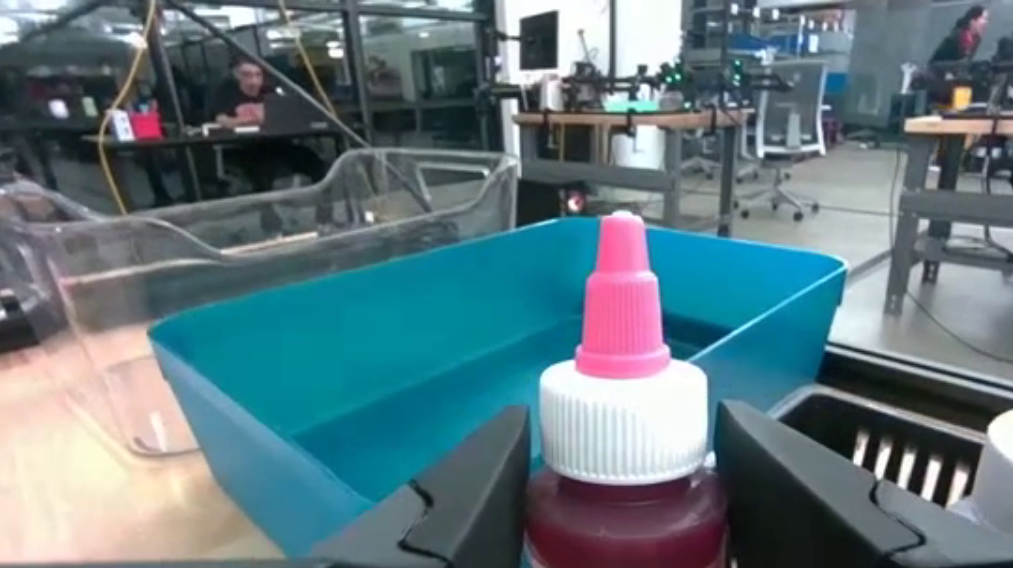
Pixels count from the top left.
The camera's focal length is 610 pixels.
[request] How wide is the white cap @ <625, 424> where the fingers would close on it (m)?
[reply] 0.015 metres
[request] Next: overall length of the white cap @ <625, 424>. [m]
[reply] 0.025 metres
